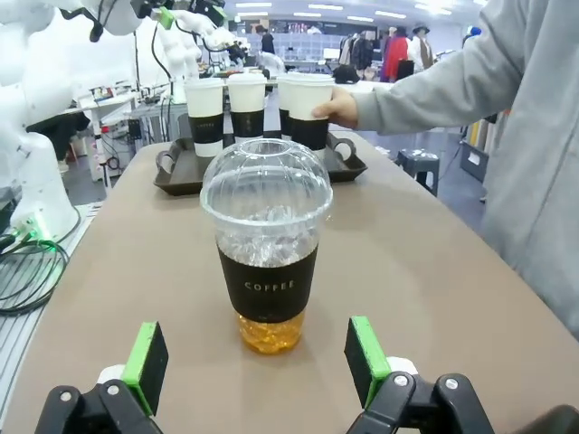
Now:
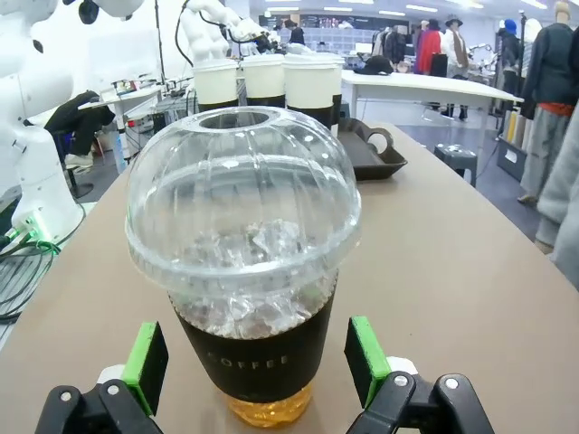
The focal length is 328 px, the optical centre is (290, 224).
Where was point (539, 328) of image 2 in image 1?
[471, 290]
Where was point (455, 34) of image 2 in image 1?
[422, 41]
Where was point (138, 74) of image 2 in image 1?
[115, 81]
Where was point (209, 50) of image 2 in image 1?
[183, 58]
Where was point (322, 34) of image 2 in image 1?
[291, 40]
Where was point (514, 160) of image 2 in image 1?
[477, 162]
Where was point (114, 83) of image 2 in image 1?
[92, 90]
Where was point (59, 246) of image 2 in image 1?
[59, 244]
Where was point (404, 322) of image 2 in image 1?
[364, 284]
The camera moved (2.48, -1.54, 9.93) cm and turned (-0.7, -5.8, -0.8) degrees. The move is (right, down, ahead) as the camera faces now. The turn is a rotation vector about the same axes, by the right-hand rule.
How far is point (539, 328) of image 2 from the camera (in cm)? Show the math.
Same point in image 1: (471, 290)
Lens distortion: too large to triangulate
Estimated depth ≈ 22.0 cm
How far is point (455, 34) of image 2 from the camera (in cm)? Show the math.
Same point in image 1: (422, 41)
Lens distortion: too large to triangulate
Estimated depth ≈ 382.8 cm
